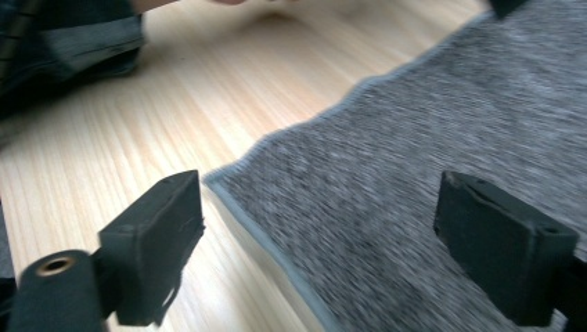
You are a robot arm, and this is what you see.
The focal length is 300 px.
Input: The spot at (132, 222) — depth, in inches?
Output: 2.5 inches, roughly.
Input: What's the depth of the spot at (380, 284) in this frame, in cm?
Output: 12.0 centimeters from the camera.
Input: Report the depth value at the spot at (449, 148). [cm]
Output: I'd estimate 15.1 centimeters.
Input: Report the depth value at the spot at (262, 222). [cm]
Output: Approximately 13.6 centimeters.
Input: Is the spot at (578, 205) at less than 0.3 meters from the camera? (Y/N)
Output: Y
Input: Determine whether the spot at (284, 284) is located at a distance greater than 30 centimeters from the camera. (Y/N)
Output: N
